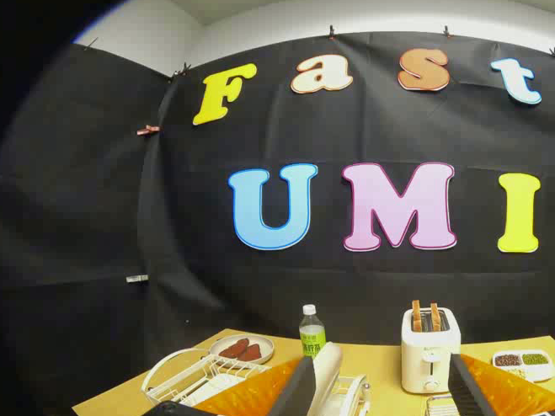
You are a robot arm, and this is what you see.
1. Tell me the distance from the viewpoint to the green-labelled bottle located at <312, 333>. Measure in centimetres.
55.0 cm
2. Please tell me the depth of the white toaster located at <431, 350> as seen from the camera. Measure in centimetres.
38.0 cm
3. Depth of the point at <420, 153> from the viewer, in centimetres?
73.2 cm
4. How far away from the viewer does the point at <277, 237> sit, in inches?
34.3 in
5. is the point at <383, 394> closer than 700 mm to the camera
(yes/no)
Yes
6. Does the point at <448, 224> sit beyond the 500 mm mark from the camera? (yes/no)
Yes
